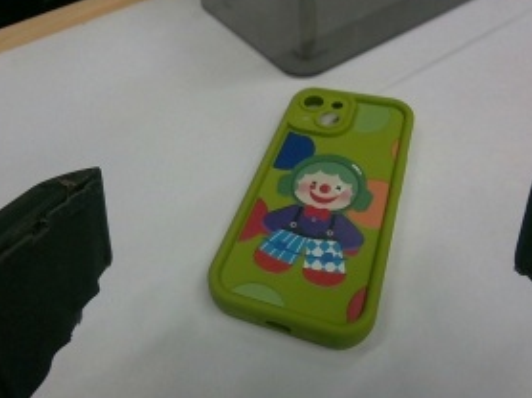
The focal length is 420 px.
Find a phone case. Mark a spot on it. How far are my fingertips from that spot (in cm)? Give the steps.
Where the fingertips would meet: at (309, 198), depth ≈ 11.4 cm
Phone case: at (297, 268), depth ≈ 18.6 cm
Forward = object depth - fingertip depth = 18.6 - 11.4 = 7.2 cm
Right of the fingertips ≈ 0.1 cm
Down from the fingertips ≈ 3.6 cm
Straight-line distance = √(forward² + right² + down²) = √(7.2² + 0.1² + 3.6²) = 8.1 cm
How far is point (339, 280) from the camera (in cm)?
18.0
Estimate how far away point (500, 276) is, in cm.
18.6
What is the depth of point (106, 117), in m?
0.287
